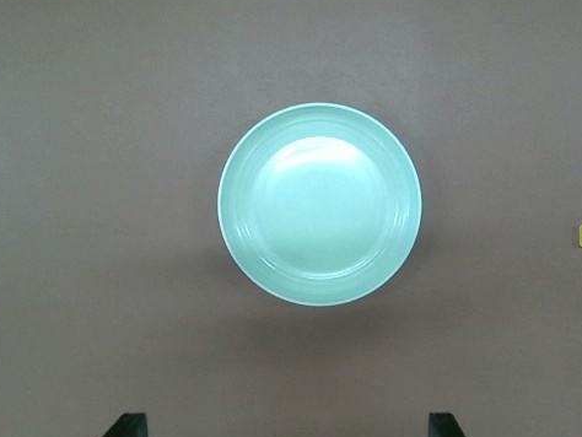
### In the approach direction, what's the distance between the fingertips and the green plate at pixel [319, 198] (m)?
0.325 meters

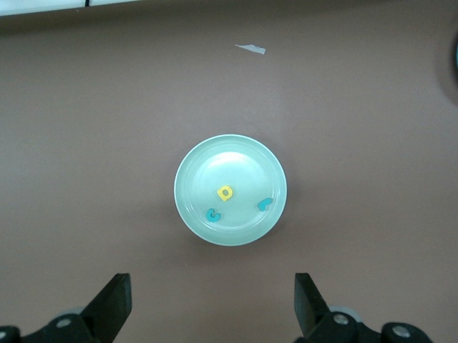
### In the approach direction, what's the distance between the fingertips and the green plate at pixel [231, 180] (m)?
0.346 meters

